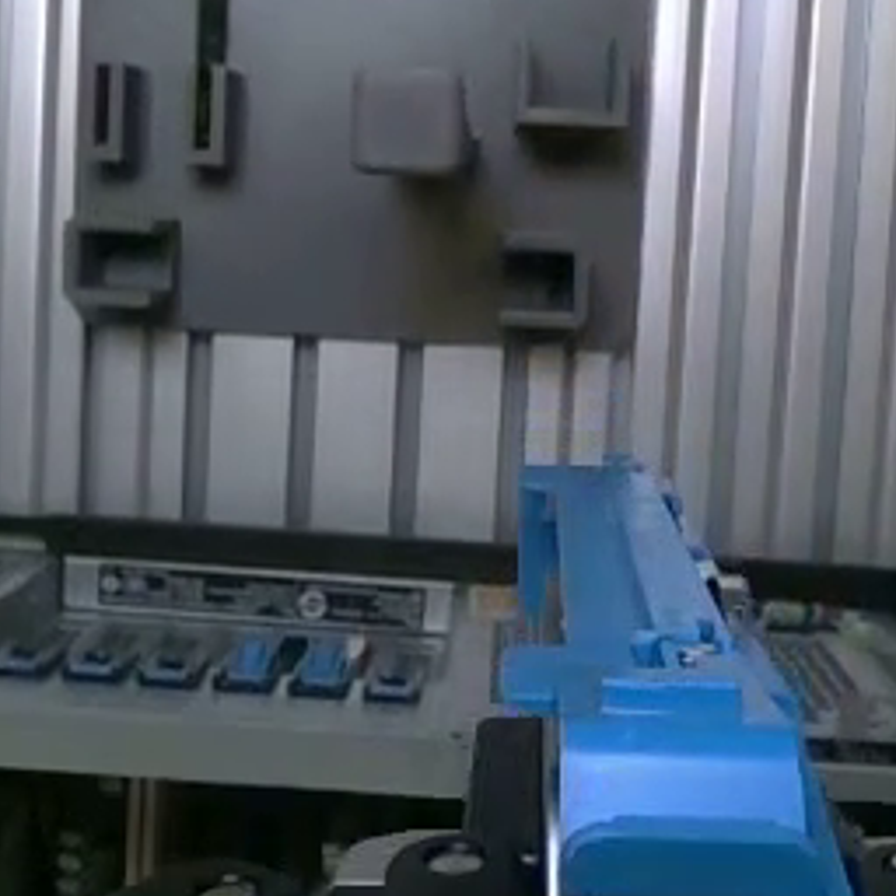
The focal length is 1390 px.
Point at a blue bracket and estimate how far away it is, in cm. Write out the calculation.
Position in the image: (694, 813)
Endpoints: (561, 828), (813, 783)
Size in the image = √((813 − 561)² + (828 − 783)²) = 256 px
Actual size ≈ 2.0 cm
Distance = focal length × actual size / size in the image = 1390 × 2.0 / 256 = 10.9 cm
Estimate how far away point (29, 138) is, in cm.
50.4
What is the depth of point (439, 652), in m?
0.424
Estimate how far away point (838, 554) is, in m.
0.522
